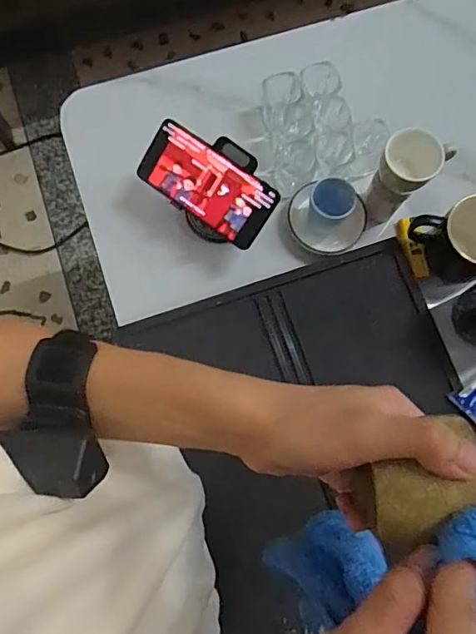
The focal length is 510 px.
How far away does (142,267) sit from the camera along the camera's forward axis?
2.196ft

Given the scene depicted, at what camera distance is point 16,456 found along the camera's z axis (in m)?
0.278

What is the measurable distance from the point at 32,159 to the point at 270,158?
102.0 cm

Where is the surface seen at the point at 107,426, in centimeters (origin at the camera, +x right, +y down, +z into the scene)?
(-7.8, 6.6, 30.4)

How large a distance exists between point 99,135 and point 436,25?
506mm

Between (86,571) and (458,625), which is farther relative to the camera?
(86,571)

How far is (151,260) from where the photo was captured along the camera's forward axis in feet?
2.194

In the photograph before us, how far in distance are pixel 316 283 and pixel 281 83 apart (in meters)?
0.266

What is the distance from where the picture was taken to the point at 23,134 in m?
1.438

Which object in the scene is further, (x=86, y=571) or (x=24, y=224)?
(x=24, y=224)

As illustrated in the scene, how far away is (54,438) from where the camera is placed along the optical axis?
0.285 m

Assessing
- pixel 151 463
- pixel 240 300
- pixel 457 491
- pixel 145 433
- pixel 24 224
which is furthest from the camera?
pixel 24 224

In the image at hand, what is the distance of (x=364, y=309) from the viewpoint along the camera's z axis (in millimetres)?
634

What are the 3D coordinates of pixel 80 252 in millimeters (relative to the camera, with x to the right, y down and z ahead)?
(-437, -179, 1402)

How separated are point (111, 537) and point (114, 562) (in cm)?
1.4

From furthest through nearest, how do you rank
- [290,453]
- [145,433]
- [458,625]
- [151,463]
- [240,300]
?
[240,300], [151,463], [145,433], [290,453], [458,625]

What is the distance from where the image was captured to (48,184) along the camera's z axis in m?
1.430

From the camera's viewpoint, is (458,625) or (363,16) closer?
(458,625)

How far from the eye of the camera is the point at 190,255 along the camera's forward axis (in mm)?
659

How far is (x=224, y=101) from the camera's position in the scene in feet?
2.312

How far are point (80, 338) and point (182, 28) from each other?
1440mm

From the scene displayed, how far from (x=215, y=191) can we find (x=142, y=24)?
3.275 feet

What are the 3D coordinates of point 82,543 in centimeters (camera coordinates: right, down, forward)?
(-8.4, 12.3, 27.4)
